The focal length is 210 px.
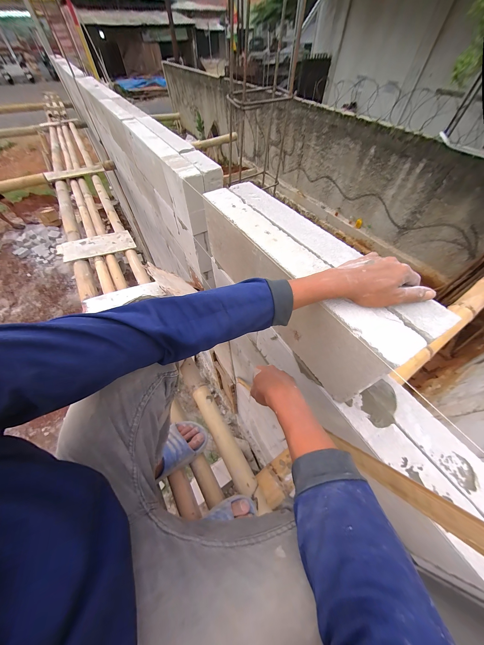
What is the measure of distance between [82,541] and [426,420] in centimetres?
57.3

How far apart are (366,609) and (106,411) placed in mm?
337

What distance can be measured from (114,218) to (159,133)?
2.606 ft

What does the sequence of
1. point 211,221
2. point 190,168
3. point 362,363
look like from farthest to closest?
point 190,168 → point 211,221 → point 362,363

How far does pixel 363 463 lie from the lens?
31.8 centimetres

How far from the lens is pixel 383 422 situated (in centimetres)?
41.5

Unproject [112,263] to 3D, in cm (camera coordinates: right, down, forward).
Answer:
(-76.0, -34.8, 120.7)

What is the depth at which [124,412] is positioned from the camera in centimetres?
30.9

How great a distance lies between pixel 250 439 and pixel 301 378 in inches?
77.99

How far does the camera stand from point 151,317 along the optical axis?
254mm

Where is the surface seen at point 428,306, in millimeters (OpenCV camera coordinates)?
(294, -26, 324)

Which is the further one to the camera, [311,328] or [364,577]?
[311,328]

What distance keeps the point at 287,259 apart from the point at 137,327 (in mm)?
292

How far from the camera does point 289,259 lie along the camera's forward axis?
0.399m

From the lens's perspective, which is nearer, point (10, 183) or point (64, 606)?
point (64, 606)

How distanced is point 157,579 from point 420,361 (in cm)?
100.4

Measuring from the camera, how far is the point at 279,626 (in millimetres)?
194

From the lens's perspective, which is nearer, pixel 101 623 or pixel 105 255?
pixel 101 623

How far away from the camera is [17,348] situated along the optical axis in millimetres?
185

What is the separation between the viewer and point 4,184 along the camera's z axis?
172.6cm

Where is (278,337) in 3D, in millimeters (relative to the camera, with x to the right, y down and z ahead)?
(96, 40, 539)

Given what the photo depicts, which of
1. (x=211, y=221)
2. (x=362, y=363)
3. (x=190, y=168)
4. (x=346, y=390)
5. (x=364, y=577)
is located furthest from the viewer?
(x=190, y=168)

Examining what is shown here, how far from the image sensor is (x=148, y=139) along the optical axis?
899 mm
